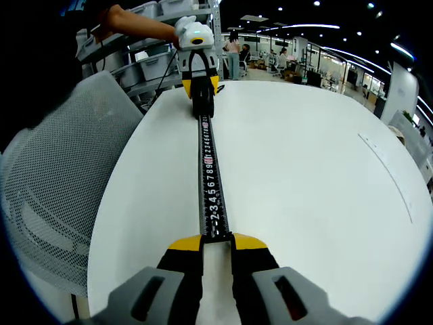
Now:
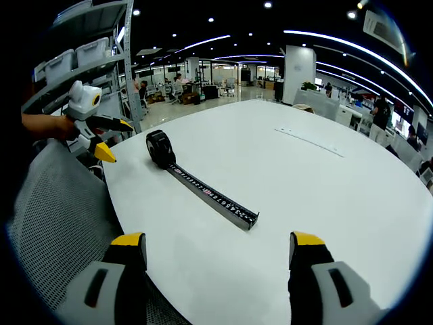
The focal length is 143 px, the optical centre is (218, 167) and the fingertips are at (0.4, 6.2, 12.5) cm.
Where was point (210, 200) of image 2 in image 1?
[201, 171]
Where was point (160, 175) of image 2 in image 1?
[188, 124]
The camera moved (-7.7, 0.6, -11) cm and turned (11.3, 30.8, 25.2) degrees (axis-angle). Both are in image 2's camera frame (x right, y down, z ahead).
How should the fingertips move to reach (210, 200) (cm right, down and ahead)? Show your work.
Match in image 1: (201, 171)
Lens distortion: small
Without the rotation = (201, 171) rotated by (-11.3, -30.8, -25.2) degrees = (121, 233)
Parallax in x = 121 − 210 = -89 px
Pixels from centre = 121 − 218 = -97 px
Depth = (focal length × move right − pixels from centre × move ahead) / parallax = (143 × (-7.7) − (-97) × (-11)) / (-89) = (-1101.1 − 1067) / (-89) = -2168.1 / (-89) = 24.4 cm
Right of the camera ≈ -1.5 cm
Down from the camera ≈ 5.8 cm
Offset = (right, down, depth) − fingertips = (-1.5, 5.8, 24.4) − (0.4, 6.2, 12.5) = (-1.9, -0.4, 11.9) cm
Between the fingers? no
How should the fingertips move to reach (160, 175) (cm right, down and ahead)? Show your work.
Match in image 1: (188, 124)
Lens distortion: small
Without the rotation = (188, 124) rotated by (-11.3, -30.8, -25.2) degrees = (76, 186)
Parallax in x = 76 − 160 = -84 px
Pixels from centre = 76 − 218 = -142 px
Depth = (focal length × move right − pixels from centre × move ahead) / parallax = (143 × (-7.7) − (-142) × (-11)) / (-84) = (-1101.1 − 1562) / (-84) = -2663.1 / (-84) = 31.7 cm
Right of the camera ≈ -13.9 cm
Down from the camera ≈ 1.8 cm
Offset = (right, down, depth) − fingertips = (-13.9, 1.8, 31.7) − (0.4, 6.2, 12.5) = (-14.3, -4.4, 19.2) cm
Between the fingers? no
